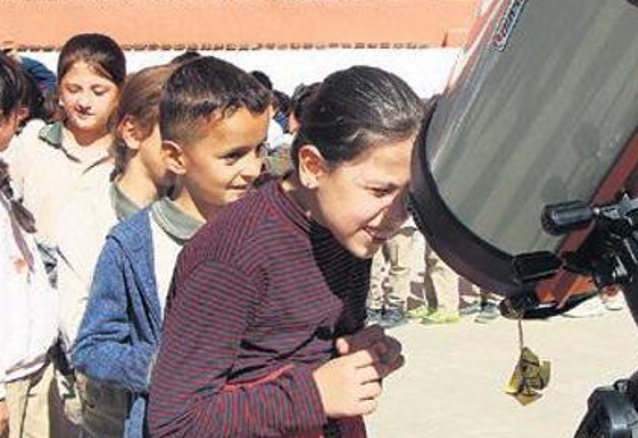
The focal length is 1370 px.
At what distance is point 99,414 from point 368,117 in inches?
53.9

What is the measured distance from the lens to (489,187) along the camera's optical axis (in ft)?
6.59

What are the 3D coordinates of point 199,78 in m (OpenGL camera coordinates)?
(-0.26, 0.30, -2.96)

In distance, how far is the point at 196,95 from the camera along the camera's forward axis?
295 centimetres

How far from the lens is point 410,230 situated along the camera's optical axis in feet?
25.8

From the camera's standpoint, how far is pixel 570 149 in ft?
6.24

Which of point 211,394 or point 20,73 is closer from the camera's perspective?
point 211,394

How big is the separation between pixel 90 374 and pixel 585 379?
4214mm

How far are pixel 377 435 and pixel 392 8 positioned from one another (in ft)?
29.0

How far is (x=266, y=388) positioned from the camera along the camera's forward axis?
2331 mm

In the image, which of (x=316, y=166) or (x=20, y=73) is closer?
(x=316, y=166)

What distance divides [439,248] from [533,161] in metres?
0.28

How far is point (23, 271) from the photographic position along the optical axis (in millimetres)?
3630

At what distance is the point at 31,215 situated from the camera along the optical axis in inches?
151

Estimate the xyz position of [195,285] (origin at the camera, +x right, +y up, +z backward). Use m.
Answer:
(-0.21, -0.11, -2.32)

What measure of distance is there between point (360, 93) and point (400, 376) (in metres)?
4.58

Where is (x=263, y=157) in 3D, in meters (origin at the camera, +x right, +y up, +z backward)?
(-0.13, 0.14, -3.17)

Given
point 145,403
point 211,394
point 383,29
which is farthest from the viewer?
point 383,29

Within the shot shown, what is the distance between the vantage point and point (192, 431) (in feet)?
7.49

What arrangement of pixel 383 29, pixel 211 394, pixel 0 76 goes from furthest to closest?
pixel 383 29
pixel 0 76
pixel 211 394

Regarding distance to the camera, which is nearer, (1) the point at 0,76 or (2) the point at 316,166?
(2) the point at 316,166

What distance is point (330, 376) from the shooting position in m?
2.34

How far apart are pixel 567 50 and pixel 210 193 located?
131 cm
